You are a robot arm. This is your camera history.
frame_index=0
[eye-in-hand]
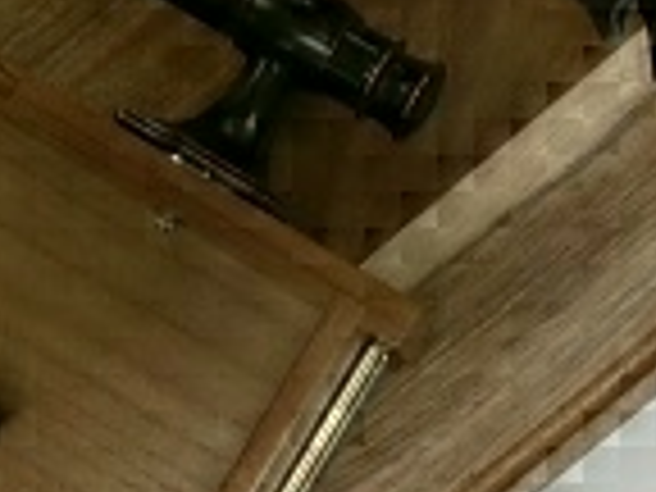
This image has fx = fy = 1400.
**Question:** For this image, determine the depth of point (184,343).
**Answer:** 42.9 centimetres.

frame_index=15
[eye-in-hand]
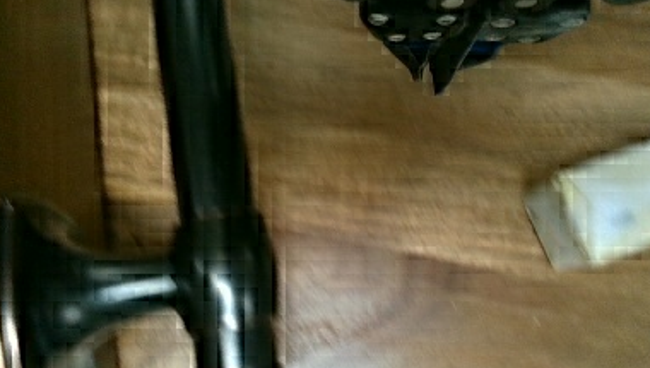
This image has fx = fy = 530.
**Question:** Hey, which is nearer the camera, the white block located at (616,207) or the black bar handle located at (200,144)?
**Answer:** The black bar handle.

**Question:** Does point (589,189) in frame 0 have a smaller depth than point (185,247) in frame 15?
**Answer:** Nope.

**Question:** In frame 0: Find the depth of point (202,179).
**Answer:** 35.0 centimetres.

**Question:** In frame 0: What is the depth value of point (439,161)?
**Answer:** 44.5 centimetres.

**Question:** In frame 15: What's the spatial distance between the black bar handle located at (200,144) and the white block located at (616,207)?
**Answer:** 14.4 centimetres.

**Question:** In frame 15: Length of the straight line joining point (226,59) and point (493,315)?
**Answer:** 13.8 centimetres.

